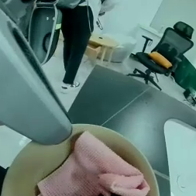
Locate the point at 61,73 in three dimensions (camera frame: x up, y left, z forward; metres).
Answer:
(0.356, 0.516, 1.718)

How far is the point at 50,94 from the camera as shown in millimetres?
75

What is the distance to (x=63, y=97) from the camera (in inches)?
55.57

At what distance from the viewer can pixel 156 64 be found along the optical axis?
166.9cm

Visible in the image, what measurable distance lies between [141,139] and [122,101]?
0.283 ft

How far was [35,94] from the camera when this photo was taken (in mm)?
58

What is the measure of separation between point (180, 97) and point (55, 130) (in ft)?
9.045

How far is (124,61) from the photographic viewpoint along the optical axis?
100.45 inches

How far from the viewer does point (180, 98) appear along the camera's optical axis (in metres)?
2.173

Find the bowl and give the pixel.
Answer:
[25,181]

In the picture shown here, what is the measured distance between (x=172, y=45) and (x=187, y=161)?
209.7 cm

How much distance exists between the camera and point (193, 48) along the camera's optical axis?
259.1cm

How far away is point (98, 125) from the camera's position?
6.85 inches

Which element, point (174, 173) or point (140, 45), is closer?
point (174, 173)

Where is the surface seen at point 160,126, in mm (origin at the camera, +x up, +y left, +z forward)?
(-52, -126, 210)

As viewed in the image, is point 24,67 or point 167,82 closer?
point 24,67

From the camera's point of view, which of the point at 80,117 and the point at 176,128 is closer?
the point at 80,117

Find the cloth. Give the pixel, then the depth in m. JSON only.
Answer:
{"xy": [90, 167], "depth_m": 0.096}

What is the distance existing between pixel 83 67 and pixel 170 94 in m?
1.717
